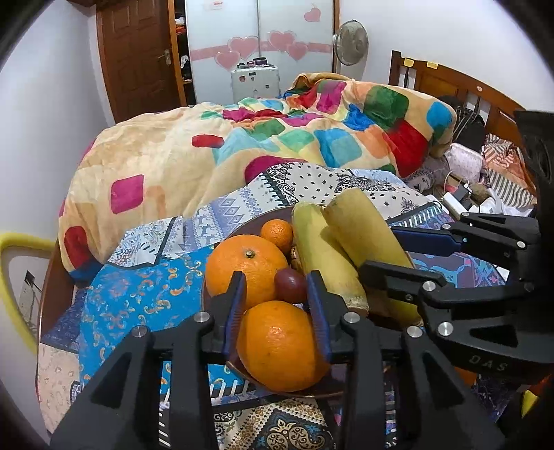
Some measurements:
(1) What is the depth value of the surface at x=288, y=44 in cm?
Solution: roughly 140.7 centimetres
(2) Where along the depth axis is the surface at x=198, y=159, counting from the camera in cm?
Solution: roughly 41.8 centimetres
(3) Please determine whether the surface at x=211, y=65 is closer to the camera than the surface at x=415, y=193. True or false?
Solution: false
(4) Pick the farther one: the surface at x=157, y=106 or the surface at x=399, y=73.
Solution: the surface at x=157, y=106
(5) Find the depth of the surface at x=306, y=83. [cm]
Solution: roughly 86.3 centimetres
